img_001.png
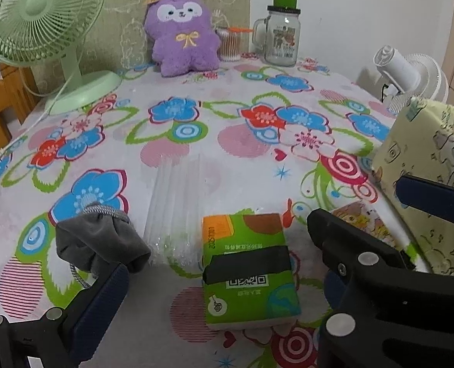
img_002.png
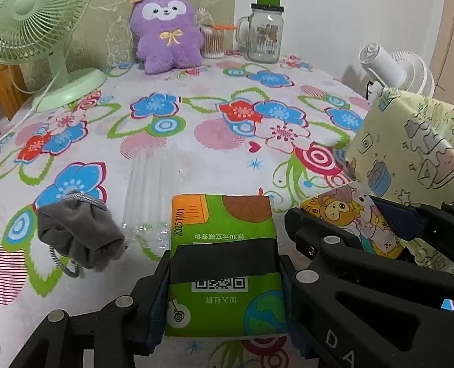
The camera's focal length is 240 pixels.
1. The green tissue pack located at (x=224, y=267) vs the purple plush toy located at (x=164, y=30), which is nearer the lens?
green tissue pack
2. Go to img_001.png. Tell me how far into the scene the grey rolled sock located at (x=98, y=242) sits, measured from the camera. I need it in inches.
4.7
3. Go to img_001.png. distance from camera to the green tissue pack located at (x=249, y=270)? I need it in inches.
5.0
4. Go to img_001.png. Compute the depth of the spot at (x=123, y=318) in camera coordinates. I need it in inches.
4.9
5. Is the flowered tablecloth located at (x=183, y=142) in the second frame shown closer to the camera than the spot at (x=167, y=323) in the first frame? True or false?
False
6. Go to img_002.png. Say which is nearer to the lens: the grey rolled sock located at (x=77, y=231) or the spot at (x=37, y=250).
grey rolled sock located at (x=77, y=231)
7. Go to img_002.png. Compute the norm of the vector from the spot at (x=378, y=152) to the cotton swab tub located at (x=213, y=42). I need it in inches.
17.4
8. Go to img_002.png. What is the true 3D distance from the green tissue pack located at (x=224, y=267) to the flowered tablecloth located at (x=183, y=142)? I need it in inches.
7.1
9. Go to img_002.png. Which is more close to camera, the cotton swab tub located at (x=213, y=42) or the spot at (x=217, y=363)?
spot at (x=217, y=363)
